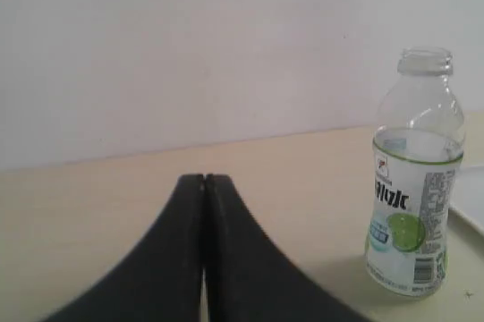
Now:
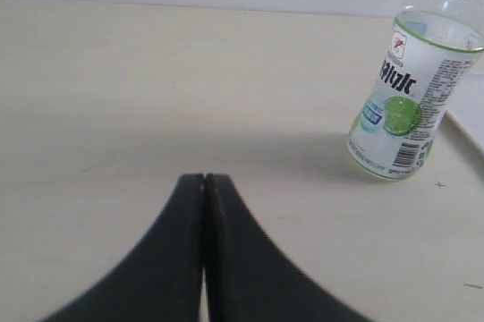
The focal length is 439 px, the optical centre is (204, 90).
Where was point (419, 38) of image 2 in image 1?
[397, 158]
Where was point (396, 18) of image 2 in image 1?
[374, 139]
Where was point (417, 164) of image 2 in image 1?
[438, 277]
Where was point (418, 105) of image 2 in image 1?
[418, 218]
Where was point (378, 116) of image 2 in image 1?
[385, 235]
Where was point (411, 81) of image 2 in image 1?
[403, 197]
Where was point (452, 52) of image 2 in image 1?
[431, 165]
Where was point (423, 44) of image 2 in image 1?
[403, 162]
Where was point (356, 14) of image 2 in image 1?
[347, 124]
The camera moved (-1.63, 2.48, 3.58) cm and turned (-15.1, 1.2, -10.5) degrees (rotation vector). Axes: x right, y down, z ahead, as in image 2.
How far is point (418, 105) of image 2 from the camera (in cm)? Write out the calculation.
Same point in image 1: (418, 218)
Lens distortion: small
Without the rotation = (418, 218) rotated by (15.1, -1.2, 10.5) degrees = (381, 132)
Disparity in x = 381 - 418 = -37 px
Pixels from centre = 381 - 204 = 177 px
Depth = (focal length * move right - pixels from centre * move ahead) / disparity = (439 * (-1.63) - 177 * 3.58) / (-37) = (-715.57 - 633.66) / (-37) = -1349.23 / (-37) = 36.5 cm
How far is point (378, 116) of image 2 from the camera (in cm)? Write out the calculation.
Same point in image 1: (385, 235)
Lens distortion: small
Without the rotation = (385, 235) rotated by (15.1, -1.2, 10.5) degrees = (347, 142)
Disparity in x = 347 - 378 = -31 px
Pixels from centre = 347 - 204 = 143 px
Depth = (focal length * move right - pixels from centre * move ahead) / disparity = (439 * (-1.63) - 143 * 3.58) / (-31) = (-715.57 - 511.94) / (-31) = -1227.51 / (-31) = 39.6 cm
